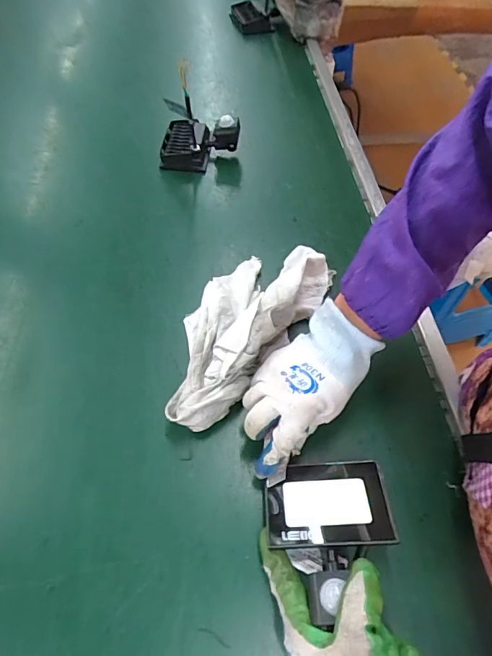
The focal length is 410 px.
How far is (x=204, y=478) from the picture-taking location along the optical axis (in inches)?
16.04

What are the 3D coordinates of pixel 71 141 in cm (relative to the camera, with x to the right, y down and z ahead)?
(-30.4, -32.5, 71.2)

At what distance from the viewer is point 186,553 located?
371 millimetres

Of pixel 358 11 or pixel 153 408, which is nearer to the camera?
pixel 153 408

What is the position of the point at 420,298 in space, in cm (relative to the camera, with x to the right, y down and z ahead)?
(14.6, -2.5, 34.2)

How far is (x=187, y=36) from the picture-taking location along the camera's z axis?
2.950ft

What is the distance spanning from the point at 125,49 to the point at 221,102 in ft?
1.221

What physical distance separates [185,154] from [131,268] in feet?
0.772

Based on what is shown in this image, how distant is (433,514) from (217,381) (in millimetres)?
246

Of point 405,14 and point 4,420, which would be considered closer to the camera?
point 4,420

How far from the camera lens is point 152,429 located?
431 millimetres

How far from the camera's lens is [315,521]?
36.0 centimetres

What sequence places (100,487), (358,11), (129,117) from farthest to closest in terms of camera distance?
1. (358,11)
2. (129,117)
3. (100,487)

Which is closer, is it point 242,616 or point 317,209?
point 242,616

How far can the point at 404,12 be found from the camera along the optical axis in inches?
39.50

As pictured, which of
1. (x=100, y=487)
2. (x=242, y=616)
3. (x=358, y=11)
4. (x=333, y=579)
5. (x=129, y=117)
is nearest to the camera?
(x=333, y=579)

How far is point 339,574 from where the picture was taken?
1.031 ft

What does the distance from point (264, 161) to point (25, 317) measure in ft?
1.472

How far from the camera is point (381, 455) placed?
0.427 m

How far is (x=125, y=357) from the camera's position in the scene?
0.481 metres

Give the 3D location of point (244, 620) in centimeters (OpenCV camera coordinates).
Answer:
(-0.1, 25.1, 35.0)

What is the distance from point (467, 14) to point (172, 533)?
1363 millimetres

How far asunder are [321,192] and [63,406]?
19.06 inches
